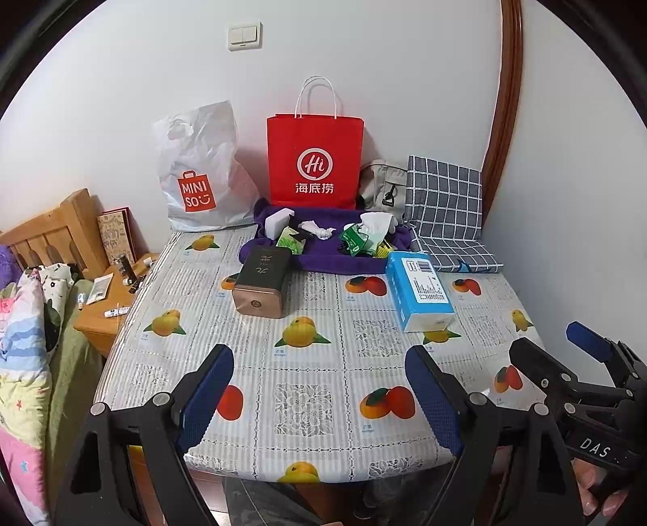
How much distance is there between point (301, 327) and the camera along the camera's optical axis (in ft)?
1.34

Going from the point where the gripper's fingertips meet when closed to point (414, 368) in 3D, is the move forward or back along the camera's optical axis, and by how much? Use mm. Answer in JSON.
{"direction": "back", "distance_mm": 27}

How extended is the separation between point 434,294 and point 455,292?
13.1cm

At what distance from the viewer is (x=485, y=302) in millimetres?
474

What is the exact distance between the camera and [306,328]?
1.336 feet

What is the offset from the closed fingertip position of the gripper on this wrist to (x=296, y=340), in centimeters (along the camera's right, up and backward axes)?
(-3.6, -5.9, -25.9)

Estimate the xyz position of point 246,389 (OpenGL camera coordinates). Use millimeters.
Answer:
(-103, -154, -320)

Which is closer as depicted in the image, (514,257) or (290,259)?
(290,259)

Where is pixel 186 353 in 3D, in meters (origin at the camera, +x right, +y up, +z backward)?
(-0.214, -0.117, -0.349)

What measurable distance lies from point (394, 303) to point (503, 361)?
0.832ft

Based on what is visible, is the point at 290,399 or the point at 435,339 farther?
the point at 435,339

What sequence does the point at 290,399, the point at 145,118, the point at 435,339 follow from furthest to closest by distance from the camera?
the point at 145,118, the point at 435,339, the point at 290,399

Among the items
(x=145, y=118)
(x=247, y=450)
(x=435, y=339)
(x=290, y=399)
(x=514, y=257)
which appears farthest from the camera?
(x=514, y=257)

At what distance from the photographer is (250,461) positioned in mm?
245

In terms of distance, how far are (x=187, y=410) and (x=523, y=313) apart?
660 mm

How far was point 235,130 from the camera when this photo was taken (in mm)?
446

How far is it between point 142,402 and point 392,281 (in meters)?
0.49

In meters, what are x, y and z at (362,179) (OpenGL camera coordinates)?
(0.122, 0.290, -0.657)

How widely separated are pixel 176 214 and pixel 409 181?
1.954 feet

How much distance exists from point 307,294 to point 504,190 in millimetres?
746

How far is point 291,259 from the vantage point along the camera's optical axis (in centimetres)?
45.9

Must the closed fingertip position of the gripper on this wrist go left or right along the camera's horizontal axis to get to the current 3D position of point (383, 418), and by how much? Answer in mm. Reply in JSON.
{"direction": "right", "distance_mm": 89}

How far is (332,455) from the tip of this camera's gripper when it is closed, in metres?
0.23

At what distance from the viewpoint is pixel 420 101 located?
0.54 m

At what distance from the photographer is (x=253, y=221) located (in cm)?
61.7

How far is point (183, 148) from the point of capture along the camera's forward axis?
41.3cm

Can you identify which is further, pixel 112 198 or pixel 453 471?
pixel 112 198
